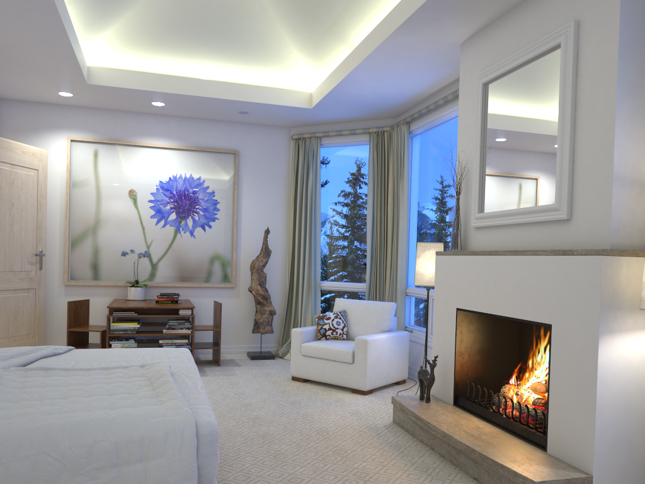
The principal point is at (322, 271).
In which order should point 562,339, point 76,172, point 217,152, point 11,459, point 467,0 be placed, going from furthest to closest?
point 217,152, point 76,172, point 467,0, point 562,339, point 11,459

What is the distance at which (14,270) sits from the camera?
4961 mm

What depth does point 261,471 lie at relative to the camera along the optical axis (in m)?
2.75

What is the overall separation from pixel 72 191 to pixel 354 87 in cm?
297

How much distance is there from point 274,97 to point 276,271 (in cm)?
187

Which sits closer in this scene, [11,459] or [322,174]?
[11,459]

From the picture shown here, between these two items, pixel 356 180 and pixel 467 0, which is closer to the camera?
pixel 467 0

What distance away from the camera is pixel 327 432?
342cm

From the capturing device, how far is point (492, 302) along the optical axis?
310 centimetres

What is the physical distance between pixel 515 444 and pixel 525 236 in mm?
1076

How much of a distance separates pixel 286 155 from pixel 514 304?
381cm

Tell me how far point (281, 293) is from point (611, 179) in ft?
13.6

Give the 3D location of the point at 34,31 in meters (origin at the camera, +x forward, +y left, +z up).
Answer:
(3.67, 1.89, 1.58)

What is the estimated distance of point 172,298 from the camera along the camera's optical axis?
5.28 meters

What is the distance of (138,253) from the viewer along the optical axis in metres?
5.71

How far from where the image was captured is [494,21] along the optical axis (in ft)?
10.9

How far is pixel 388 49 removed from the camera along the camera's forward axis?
3.80m

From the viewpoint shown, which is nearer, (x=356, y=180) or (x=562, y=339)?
(x=562, y=339)

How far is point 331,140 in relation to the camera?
19.4 ft

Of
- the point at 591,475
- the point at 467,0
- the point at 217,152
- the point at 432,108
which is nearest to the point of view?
the point at 591,475

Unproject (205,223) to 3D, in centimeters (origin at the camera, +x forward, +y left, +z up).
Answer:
(589, 124, 51)

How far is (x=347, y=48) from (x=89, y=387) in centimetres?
345

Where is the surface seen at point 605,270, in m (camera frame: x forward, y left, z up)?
(2.35, -1.19, 0.01)
